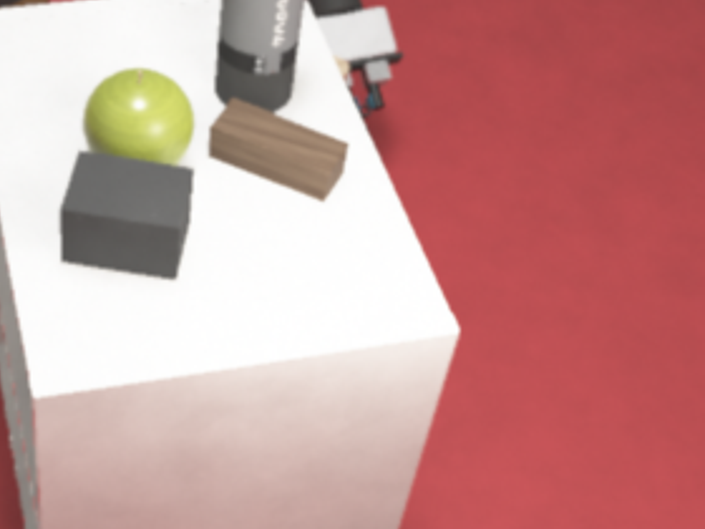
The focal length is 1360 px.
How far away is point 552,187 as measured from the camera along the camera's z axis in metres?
1.62

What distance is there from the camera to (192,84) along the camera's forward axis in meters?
1.03

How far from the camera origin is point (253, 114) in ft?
3.17

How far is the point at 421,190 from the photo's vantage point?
62.43 inches

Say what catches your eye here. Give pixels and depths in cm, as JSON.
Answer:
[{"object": "box", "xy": [127, 215], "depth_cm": 85.5}, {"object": "block", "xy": [278, 149], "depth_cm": 94.4}]

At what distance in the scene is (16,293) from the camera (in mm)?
866
